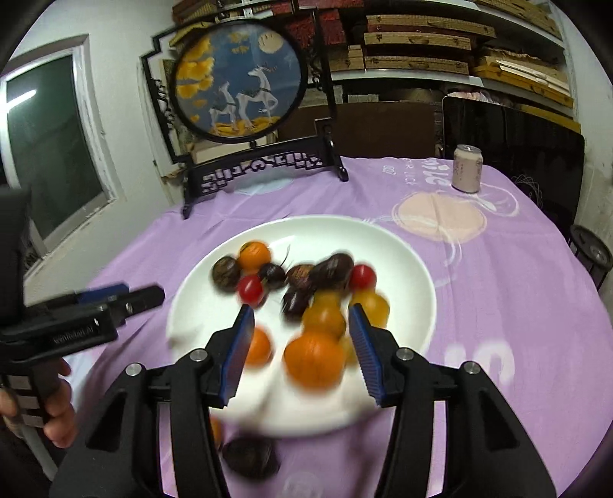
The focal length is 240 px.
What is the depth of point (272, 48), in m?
0.361
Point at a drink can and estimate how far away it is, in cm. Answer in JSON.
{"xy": [467, 156], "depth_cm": 34.4}
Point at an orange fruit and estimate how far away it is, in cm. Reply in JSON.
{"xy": [313, 358], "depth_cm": 14.1}
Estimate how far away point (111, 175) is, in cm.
94.4
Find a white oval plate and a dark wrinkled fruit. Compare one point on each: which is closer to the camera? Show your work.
White oval plate: at (269, 405), depth ≈ 15.1 cm
Dark wrinkled fruit: at (226, 270), depth ≈ 24.7 cm
Depths: 15.1 < 24.7
Closer: white oval plate
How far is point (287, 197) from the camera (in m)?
0.471
